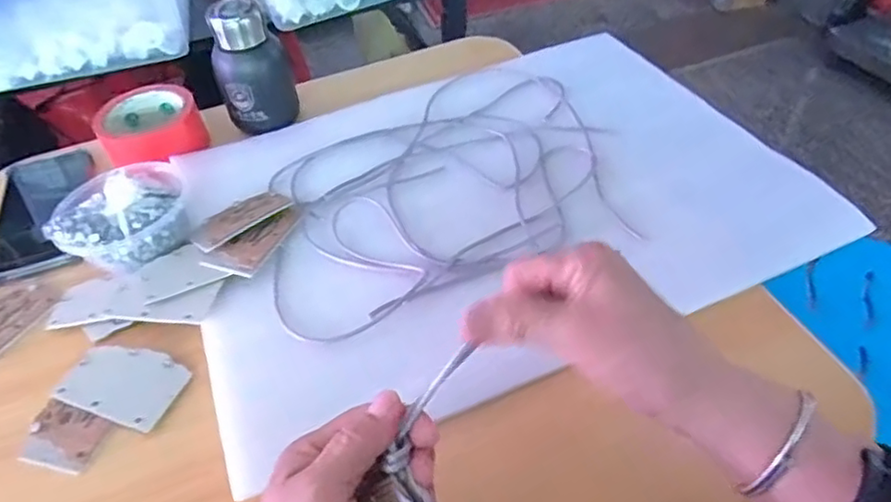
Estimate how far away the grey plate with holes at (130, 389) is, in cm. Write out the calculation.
Opposite edges: (51, 397), (191, 373)
True size ≈ 10.2 cm
Apparent size = sqrt((191 - 51)^2 + (397 - 373)^2) = 142 px
Focal length ≈ 610 px
Depth = focal length * true size / apparent size = 610 * 10.2 / 142 = 43.8 cm
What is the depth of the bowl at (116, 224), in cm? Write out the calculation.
Opposite edges: (42, 228), (190, 228)
True size ≈ 12.4 cm
Apparent size = 190 - 42 = 148 px
Depth = focal length * true size / apparent size = 610 * 12.4 / 148 = 51.1 cm
